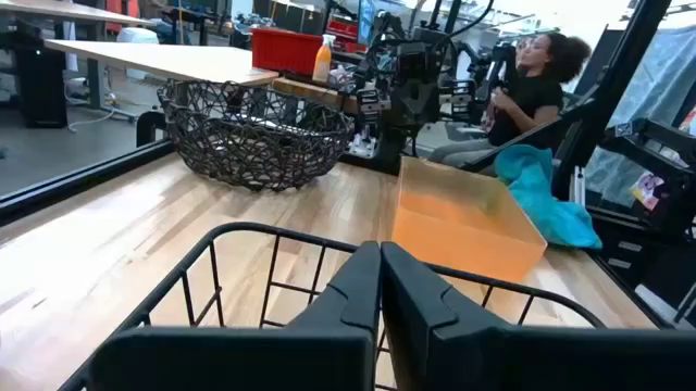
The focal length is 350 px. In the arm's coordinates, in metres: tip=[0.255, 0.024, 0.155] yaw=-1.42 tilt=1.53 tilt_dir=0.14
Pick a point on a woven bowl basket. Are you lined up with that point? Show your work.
Woven bowl basket: at (258, 134)
Going straight down, the gripper lands: below the image
Offset right in the image ≈ -0.124 m
Offset up in the image ≈ 0.377 m
Image right, in the arm's axes = (cos(yaw), sin(yaw)) = (cos(-1.42), sin(-1.42)) = (0.150, -0.989)
Image up, in the arm's axes = (-sin(yaw), cos(yaw)) = (0.989, 0.150)
Move = offset right · image right + offset up · image up = -0.124 · (0.150, -0.989) + 0.377 · (0.989, 0.150) = (0.354, 0.179) m
Target = tip + move = (0.255, 0.024) + (0.354, 0.179) = (0.609, 0.203) m
Length of the move = √(0.354² + 0.179²) = 0.397 m
Lined up (within 0.02 m)? 0.397 ≥ 0.02, so no
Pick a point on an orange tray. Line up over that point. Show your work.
Orange tray: at (462, 227)
Going straight down, the gripper lands: below the image
Offset right in the image ≈ 0.147 m
Offset up in the image ≈ 0.280 m
Image right, in the arm's axes = (cos(yaw), sin(yaw)) = (cos(-1.42), sin(-1.42)) = (0.150, -0.989)
Image up, in the arm's axes = (-sin(yaw), cos(yaw)) = (0.989, 0.150)
Move = offset right · image right + offset up · image up = 0.147 · (0.150, -0.989) + 0.280 · (0.989, 0.150) = (0.299, -0.103) m
Target = tip + move = (0.255, 0.024) + (0.299, -0.103) = (0.554, -0.079) m
Length of the move = √(0.299² + (-0.103)²) = 0.316 m
Lined up before moving (within 0.02 m)? 0.316 ≥ 0.02, so no
